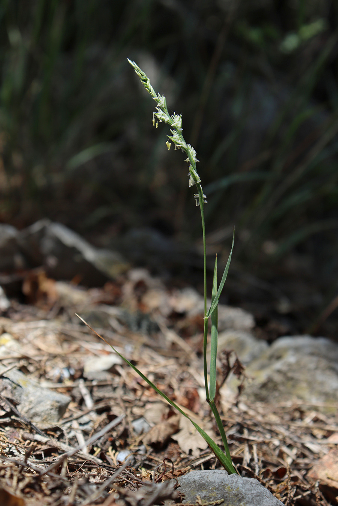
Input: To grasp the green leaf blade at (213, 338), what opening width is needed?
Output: Roughly 0.3 cm
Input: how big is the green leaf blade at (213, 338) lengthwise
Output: Roughly 8.0 cm
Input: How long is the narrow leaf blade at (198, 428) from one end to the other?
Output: Roughly 12.3 cm
